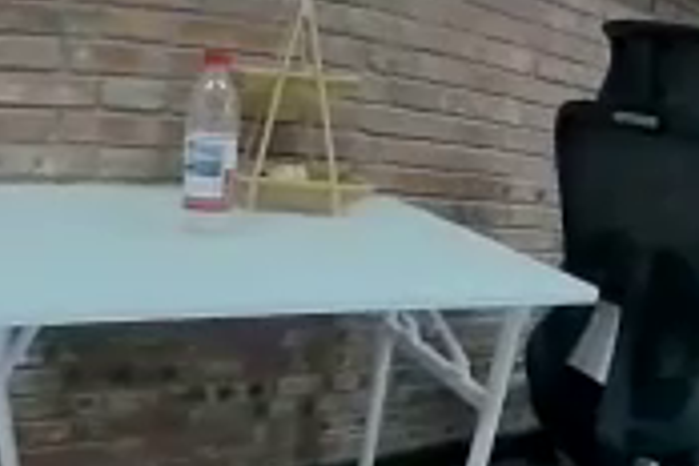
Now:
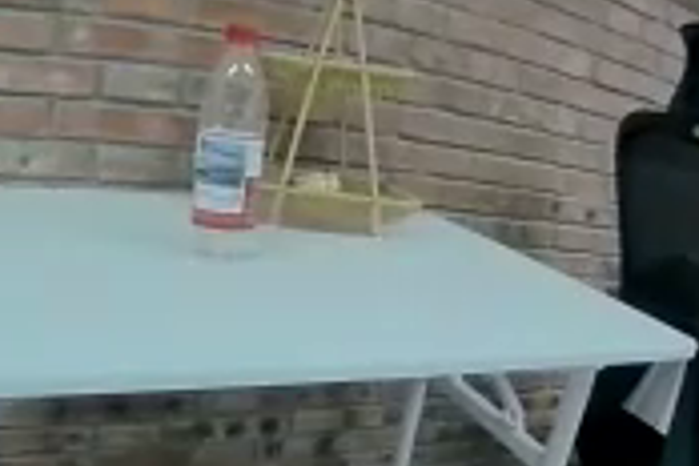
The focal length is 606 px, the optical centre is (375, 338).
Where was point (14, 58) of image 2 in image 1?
[27, 76]
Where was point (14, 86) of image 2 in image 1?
[27, 99]
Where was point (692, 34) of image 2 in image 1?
[613, 30]
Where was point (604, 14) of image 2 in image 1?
[543, 14]
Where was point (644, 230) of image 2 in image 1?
[582, 207]
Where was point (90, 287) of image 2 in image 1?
[106, 255]
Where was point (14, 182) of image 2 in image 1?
[30, 181]
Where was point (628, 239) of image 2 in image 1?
[569, 215]
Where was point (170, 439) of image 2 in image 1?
[168, 403]
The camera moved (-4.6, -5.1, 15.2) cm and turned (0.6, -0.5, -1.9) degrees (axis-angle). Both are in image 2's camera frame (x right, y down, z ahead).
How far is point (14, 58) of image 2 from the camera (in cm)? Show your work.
Same point in image 1: (27, 76)
Lens distortion: too large to triangulate
Depth by eye ≈ 71.2 cm
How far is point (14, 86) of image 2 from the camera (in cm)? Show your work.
Same point in image 1: (27, 99)
Lens distortion: too large to triangulate
Depth by eye ≈ 72.7 cm
